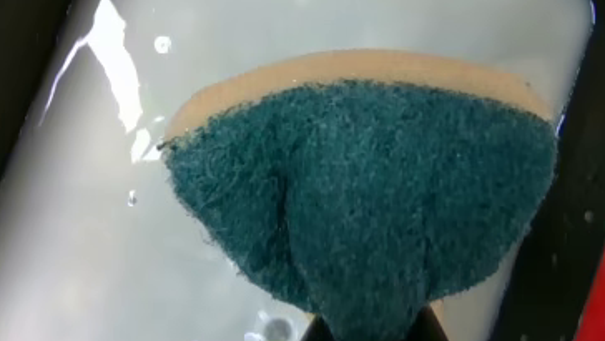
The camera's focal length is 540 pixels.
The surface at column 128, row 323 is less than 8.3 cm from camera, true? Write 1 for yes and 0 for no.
0
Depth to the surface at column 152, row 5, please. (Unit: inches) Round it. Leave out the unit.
7
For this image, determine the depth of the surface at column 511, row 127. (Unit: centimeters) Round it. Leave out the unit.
7
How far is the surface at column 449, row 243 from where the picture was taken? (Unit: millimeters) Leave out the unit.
78
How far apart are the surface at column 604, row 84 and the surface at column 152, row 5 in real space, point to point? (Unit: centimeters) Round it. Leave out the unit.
15
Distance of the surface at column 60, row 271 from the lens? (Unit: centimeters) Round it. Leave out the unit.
19
